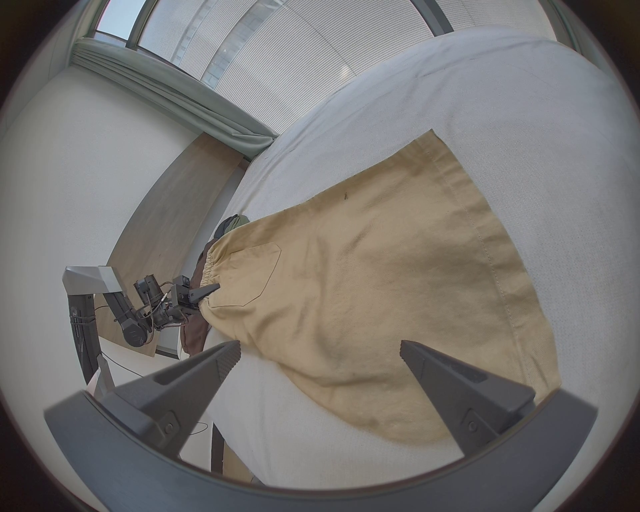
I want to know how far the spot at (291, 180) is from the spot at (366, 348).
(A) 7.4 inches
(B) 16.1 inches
B
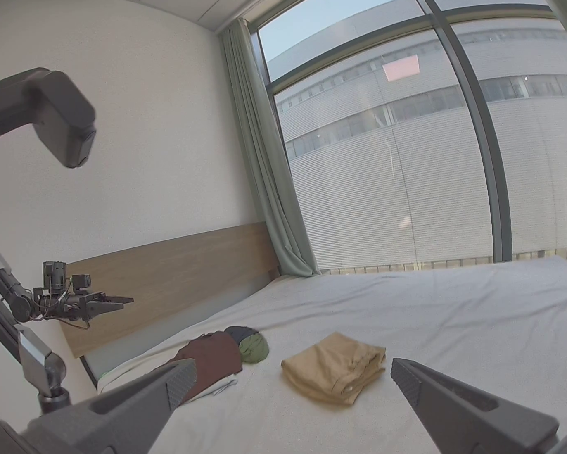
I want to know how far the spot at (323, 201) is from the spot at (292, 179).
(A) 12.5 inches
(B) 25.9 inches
A
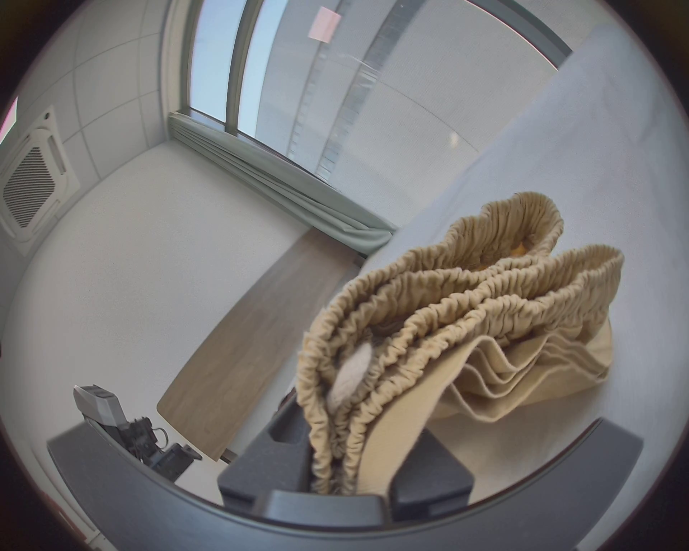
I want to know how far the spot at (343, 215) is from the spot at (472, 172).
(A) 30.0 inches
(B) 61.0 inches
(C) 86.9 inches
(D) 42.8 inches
A
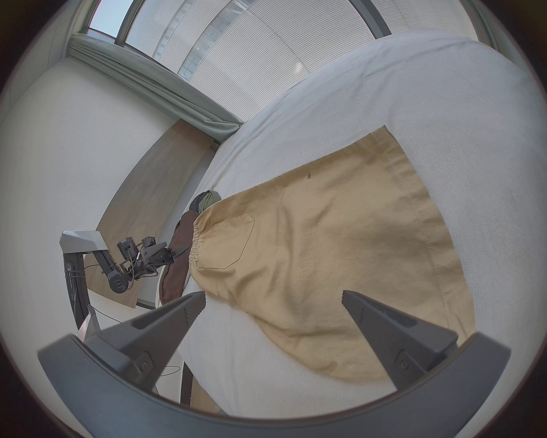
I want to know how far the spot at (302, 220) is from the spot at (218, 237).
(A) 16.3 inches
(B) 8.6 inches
B
